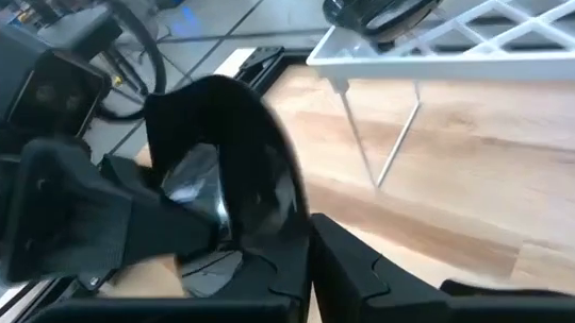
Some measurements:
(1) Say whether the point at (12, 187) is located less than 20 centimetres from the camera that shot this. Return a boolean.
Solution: True
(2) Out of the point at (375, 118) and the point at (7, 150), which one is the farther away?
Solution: The point at (375, 118).
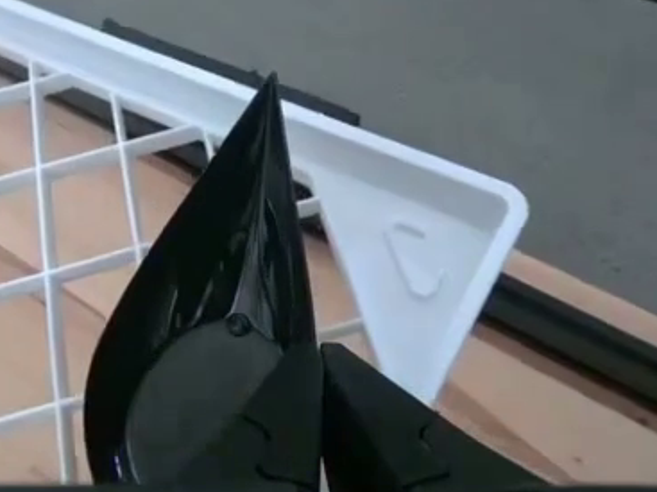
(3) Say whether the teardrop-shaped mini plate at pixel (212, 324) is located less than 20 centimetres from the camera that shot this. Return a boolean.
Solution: True
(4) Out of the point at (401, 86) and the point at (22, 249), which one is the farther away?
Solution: The point at (401, 86).
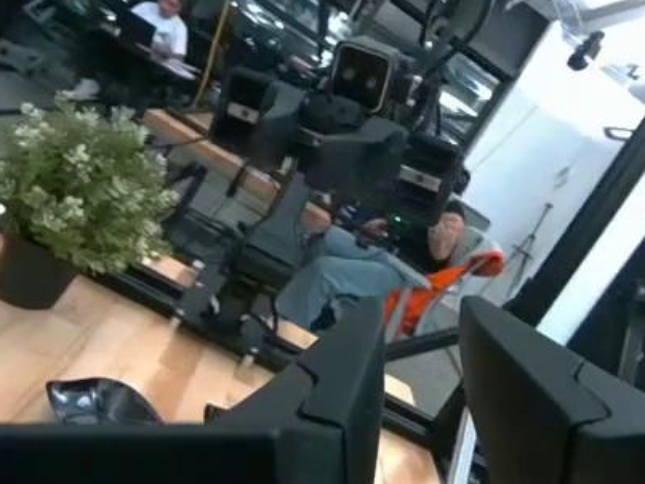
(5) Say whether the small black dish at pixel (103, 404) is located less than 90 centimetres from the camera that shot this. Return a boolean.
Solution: True
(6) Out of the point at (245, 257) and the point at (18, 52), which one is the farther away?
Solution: The point at (18, 52).
